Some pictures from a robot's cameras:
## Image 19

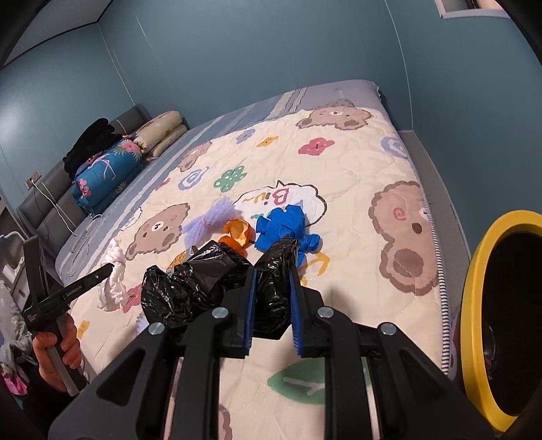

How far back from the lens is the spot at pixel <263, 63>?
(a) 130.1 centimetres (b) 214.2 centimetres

(a) 130.1 centimetres

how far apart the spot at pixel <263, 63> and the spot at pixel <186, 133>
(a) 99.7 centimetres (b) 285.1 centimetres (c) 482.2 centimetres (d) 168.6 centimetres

(a) 99.7 centimetres

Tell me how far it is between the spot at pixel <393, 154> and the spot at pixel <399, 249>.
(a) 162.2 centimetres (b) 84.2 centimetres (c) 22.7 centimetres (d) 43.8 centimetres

(c) 22.7 centimetres

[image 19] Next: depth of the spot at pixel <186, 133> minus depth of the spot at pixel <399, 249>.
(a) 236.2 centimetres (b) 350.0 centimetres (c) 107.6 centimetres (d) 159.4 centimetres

(d) 159.4 centimetres

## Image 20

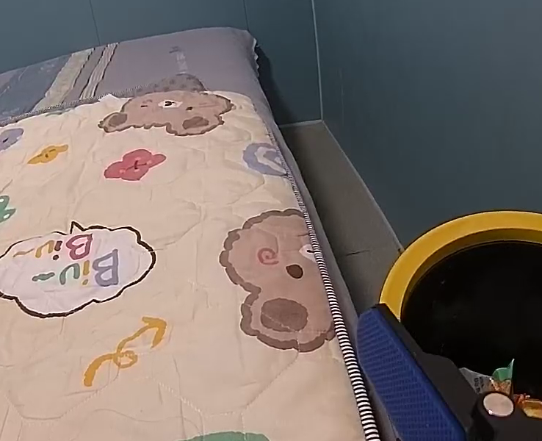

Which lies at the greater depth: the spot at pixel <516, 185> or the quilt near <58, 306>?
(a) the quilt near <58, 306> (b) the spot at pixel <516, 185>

(b) the spot at pixel <516, 185>

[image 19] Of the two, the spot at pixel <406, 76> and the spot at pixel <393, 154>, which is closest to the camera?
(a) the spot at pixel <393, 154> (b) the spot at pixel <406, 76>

(a) the spot at pixel <393, 154>

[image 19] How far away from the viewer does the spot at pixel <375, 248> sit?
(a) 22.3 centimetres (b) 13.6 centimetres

(a) 22.3 centimetres

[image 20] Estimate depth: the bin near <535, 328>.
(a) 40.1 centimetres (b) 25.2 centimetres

(a) 40.1 centimetres

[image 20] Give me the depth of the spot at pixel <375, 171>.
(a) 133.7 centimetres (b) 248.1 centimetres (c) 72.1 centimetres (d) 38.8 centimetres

(a) 133.7 centimetres

